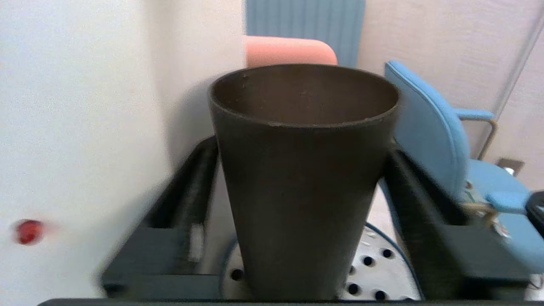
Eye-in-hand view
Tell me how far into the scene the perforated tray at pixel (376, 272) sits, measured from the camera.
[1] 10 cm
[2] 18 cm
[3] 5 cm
[2] 18 cm
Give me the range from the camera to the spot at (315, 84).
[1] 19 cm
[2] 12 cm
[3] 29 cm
[2] 12 cm
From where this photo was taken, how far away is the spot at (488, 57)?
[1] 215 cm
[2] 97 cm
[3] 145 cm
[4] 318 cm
[2] 97 cm
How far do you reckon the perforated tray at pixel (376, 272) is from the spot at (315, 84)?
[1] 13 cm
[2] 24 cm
[1] 13 cm
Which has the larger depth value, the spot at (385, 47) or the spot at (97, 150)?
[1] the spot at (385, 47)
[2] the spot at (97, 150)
[1] the spot at (385, 47)
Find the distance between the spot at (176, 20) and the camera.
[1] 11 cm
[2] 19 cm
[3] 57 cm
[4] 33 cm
[1] 11 cm
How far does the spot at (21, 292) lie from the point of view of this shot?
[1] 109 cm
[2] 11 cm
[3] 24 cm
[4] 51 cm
[2] 11 cm
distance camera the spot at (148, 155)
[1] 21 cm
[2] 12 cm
[2] 12 cm
